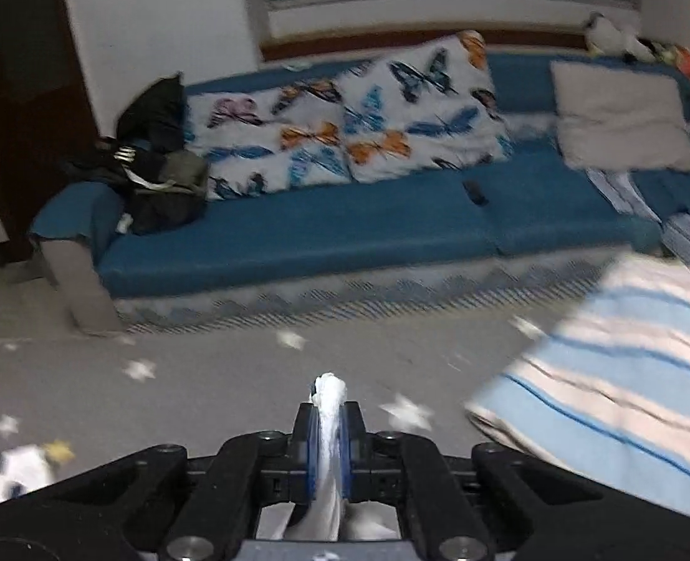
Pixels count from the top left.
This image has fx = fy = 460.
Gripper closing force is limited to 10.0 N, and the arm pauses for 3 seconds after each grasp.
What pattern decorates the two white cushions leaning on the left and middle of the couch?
They are decorated with colourful butterflies.
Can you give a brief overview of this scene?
A long couch with several cushions stands against the wall of a room, with dark items piled at its left end. In front of it is a grey floor covering, with light-coloured fabric spread at the right. A black gripper holding something white is at the bottom of the view.
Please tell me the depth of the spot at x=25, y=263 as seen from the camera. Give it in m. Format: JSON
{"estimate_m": 2.114}
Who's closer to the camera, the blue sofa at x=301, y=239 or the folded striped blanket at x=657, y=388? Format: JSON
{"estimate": "folded striped blanket"}
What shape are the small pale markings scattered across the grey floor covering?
They are star-shaped.
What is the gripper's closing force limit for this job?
The gripper's closing force is limited to 10.0 N.
